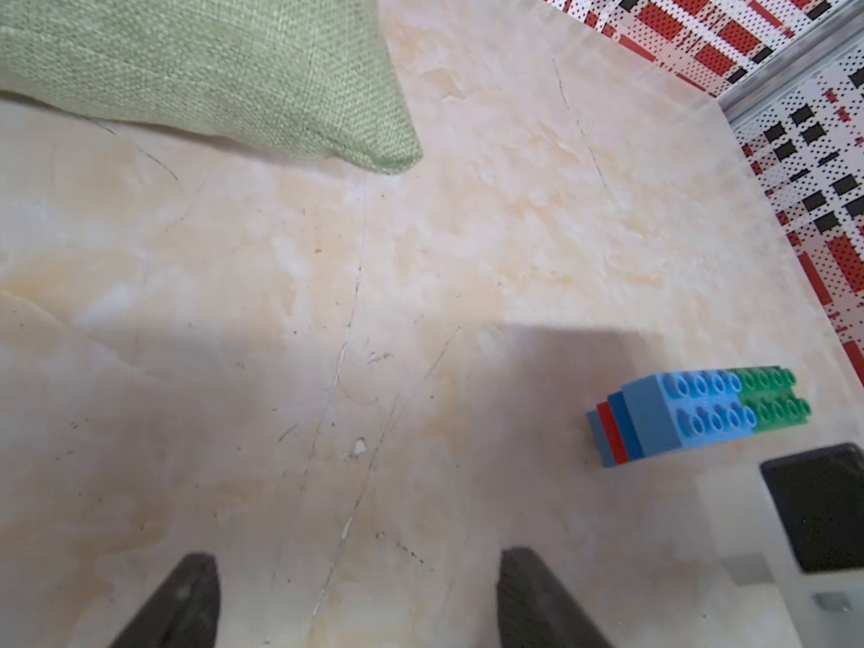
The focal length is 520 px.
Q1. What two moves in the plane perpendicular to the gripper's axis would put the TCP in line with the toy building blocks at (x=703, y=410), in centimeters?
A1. 16.2 right, 7.0 down

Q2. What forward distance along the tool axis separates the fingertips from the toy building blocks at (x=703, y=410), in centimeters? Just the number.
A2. 12.8

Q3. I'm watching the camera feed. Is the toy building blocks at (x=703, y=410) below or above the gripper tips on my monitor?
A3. above

